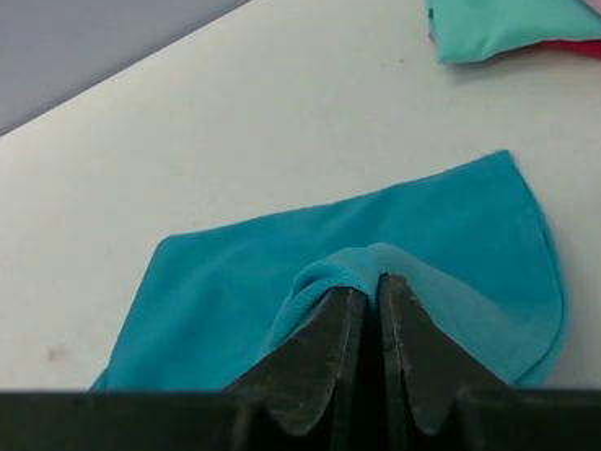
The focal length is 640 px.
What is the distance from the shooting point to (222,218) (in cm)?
52.5

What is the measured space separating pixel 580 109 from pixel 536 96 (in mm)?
36

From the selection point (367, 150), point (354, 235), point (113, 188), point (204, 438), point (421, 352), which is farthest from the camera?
point (113, 188)

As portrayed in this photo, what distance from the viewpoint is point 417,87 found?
0.53 meters

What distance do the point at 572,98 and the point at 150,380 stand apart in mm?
375

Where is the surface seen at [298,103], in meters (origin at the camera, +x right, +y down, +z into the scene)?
(-0.001, -0.107, 0.561)

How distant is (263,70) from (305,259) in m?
0.21

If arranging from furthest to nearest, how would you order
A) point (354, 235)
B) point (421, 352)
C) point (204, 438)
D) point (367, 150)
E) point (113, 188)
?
1. point (113, 188)
2. point (367, 150)
3. point (354, 235)
4. point (421, 352)
5. point (204, 438)

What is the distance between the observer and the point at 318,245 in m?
0.48

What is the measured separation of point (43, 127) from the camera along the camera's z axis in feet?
2.10

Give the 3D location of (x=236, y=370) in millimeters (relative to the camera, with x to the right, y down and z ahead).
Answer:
(-43, 100, 455)

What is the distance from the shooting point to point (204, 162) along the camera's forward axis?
0.56 metres

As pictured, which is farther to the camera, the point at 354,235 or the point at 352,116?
the point at 352,116

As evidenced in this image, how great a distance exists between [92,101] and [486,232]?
40.3 cm

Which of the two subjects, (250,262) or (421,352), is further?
(250,262)

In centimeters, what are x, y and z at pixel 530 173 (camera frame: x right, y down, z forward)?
(17.0, -3.9, 46.0)

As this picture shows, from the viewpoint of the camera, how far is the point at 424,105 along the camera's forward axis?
519mm

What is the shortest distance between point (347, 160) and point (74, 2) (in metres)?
0.29

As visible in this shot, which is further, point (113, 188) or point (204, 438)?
point (113, 188)

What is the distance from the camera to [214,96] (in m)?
0.59

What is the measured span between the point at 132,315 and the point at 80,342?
0.05 meters

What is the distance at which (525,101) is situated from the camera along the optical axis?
1.612 ft

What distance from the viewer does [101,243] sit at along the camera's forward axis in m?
0.55
